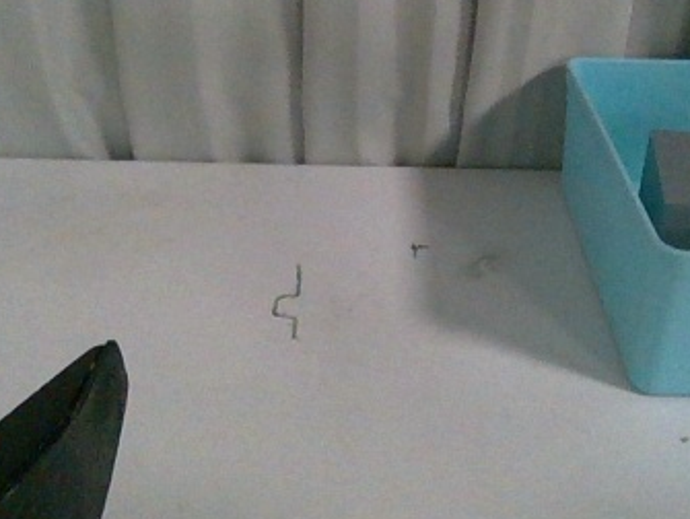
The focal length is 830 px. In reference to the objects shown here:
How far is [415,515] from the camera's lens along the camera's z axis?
40.2cm

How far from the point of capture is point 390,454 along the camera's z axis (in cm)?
43.2

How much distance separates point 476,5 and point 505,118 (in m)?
0.095

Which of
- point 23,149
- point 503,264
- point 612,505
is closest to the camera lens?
point 612,505

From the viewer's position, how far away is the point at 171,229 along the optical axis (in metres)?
0.588

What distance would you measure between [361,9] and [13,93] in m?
0.273

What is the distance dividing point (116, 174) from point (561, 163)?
1.158 feet

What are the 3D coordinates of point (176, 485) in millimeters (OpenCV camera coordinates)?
(-83, 110, 418)

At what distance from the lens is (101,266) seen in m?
0.557

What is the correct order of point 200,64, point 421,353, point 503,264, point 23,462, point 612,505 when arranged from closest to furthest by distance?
point 23,462
point 612,505
point 421,353
point 503,264
point 200,64

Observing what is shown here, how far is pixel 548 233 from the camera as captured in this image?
1.905ft

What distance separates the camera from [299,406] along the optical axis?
459mm

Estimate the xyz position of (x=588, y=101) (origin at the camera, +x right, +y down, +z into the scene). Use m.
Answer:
(0.158, -0.102, 0.524)

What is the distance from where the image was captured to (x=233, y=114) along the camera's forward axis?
63.2 centimetres

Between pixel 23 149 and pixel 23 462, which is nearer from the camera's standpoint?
pixel 23 462

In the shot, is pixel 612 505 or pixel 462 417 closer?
pixel 612 505

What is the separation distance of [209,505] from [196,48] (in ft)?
1.072

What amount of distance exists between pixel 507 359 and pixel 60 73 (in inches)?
15.15

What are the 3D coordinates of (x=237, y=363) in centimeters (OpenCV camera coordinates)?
(-6.2, 5.9, 48.6)

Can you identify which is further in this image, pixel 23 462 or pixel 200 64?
pixel 200 64

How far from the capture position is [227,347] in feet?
1.629

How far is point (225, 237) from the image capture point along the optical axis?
1.907 feet

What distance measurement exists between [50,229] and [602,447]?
1.295ft
